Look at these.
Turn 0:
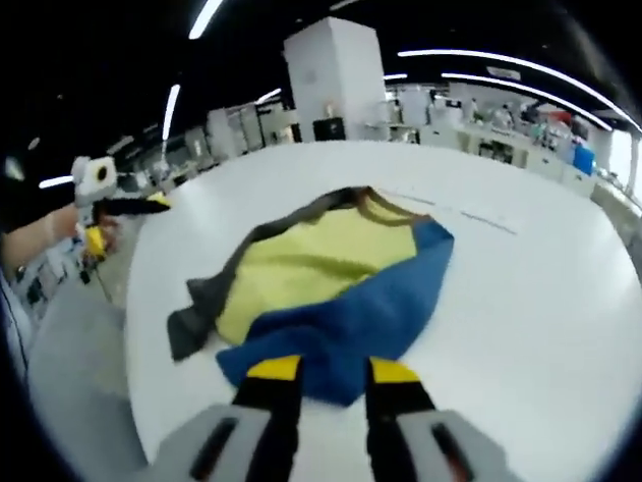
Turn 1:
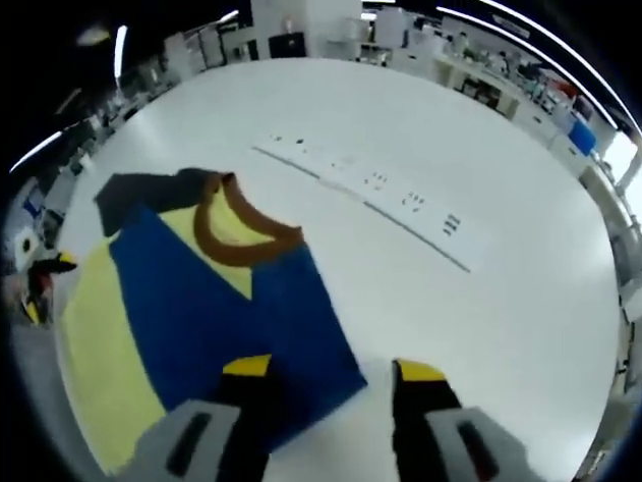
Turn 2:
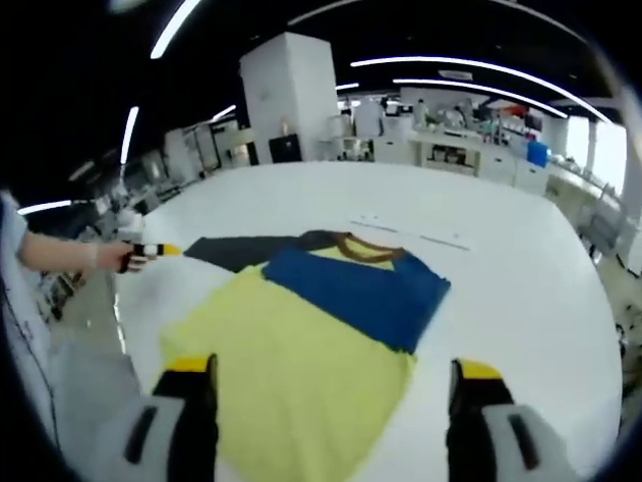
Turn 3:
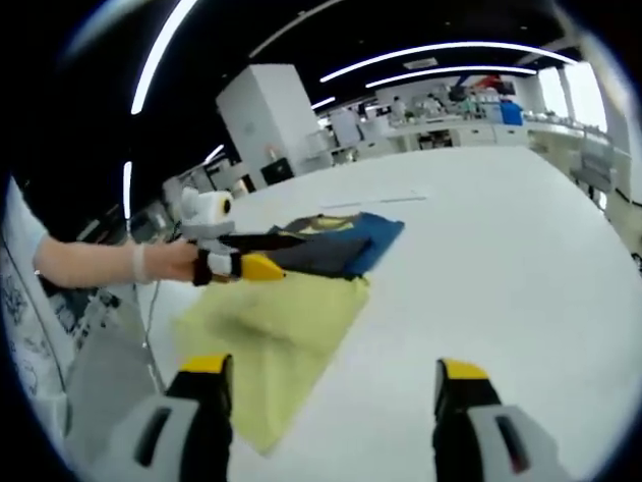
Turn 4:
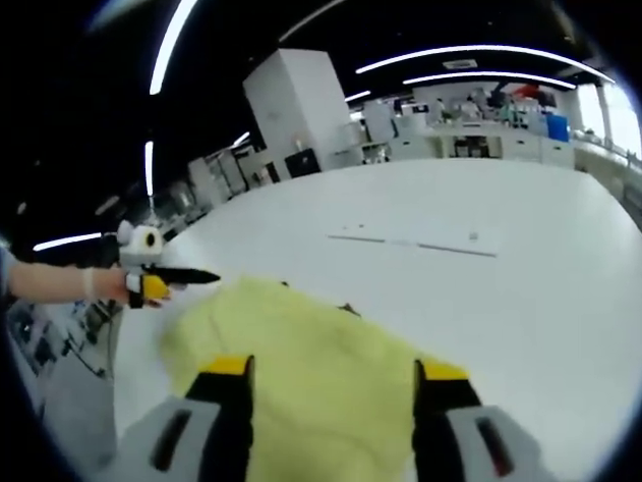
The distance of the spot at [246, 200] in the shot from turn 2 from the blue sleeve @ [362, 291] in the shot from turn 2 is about 679 mm.
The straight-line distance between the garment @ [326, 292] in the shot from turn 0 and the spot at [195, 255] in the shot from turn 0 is 303 mm.
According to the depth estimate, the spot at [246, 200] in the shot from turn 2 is 833 mm from the camera.
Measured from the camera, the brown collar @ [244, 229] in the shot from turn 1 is 190 mm away.
